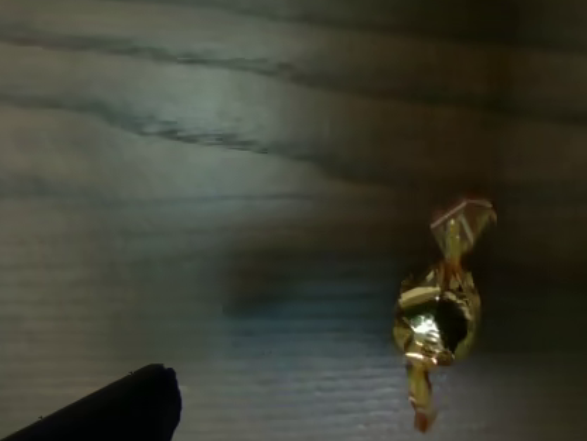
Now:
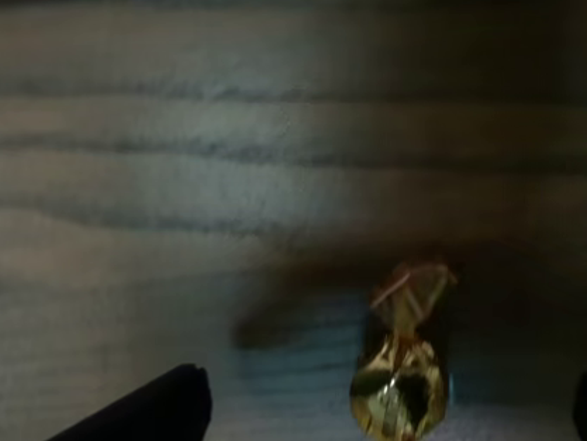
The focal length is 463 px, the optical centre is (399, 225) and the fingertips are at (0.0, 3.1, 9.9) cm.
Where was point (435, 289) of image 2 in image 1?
[481, 222]
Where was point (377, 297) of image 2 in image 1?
[435, 220]
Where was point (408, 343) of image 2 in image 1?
[453, 270]
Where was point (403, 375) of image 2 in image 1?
[448, 299]
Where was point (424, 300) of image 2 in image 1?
[473, 230]
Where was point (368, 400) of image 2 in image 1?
[410, 320]
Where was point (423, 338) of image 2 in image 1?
[464, 268]
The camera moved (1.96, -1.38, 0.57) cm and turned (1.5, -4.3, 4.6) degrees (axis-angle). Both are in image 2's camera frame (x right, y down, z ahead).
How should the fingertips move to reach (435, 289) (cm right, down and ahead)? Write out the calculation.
Same point in image 1: (481, 222)
Lens distortion: small
Corrected for the turn = (481, 222) rotated by (-1.5, 4.3, -4.6) degrees = (517, 226)
Parallax in x = 517 − 435 = 82 px
Pixels from centre = 517 − 399 = 118 px
Depth = (focal length × move right − pixels from centre × move ahead) ÷ parallax = (463 × 1.96 − 118 × 0.57) ÷ 82 = (907.48 − 67.26) ÷ 82 = 840.22 ÷ 82 = 10.2 cm
Right of the camera = (x − centre x) × depth ÷ focal length = (435 − 399) × 10.2 ÷ 463 = 0.8 cm
Down from the camera = (y − centre y) × depth ÷ focal length = (289 − 225) × 10.2 ÷ 463 = 1.4 cm
From the fingertips = (right, down, depth) − fingertips = (0.8, 1.4, 10.2) − (0.0, 3.1, 9.9) = (0.8, -1.7, 0.3) cm
Between the fingers? maybe
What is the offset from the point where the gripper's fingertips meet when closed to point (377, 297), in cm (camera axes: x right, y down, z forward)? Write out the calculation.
Same point in image 1: (435, 220)
Lens distortion: small
Corrected for the turn = (435, 220) rotated by (-1.5, 4.3, -4.6) degrees = (470, 228)
Parallax in x = 470 − 377 = 93 px
Pixels from centre = 470 − 399 = 71 px
Depth = (focal length × move right − pixels from centre × move ahead) ÷ parallax = (463 × 1.96 − 71 × 0.57) ÷ 93 = (907.48 − 40.47) ÷ 93 = 867.01 ÷ 93 = 9.3 cm
Right of the camera = (x − centre x) × depth ÷ focal length = (377 − 399) × 9.3 ÷ 463 = -0.4 cm
Down from the camera = (y − centre y) × depth ÷ focal length = (297 − 225) × 9.3 ÷ 463 = 1.4 cm
From the fingertips = (right, down, depth) − fingertips = (-0.4, 1.4, 9.3) − (0.0, 3.1, 9.9) = (-0.4, -1.7, -0.6) cm
Between the fingers? maybe
